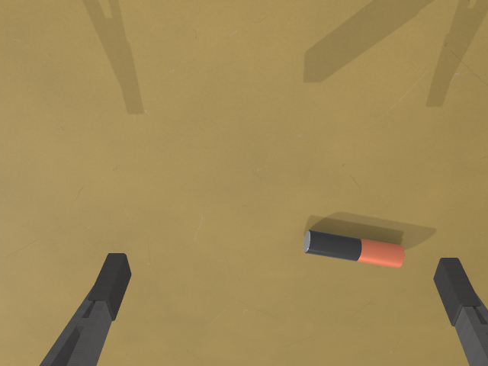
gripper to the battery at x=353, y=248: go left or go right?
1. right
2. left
1.

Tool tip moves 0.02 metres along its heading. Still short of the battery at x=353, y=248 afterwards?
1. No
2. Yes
2.

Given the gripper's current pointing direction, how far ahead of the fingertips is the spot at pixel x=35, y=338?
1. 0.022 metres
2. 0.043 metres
2.

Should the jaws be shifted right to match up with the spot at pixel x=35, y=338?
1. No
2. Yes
1.

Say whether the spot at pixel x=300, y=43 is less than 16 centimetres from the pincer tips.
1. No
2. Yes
2.

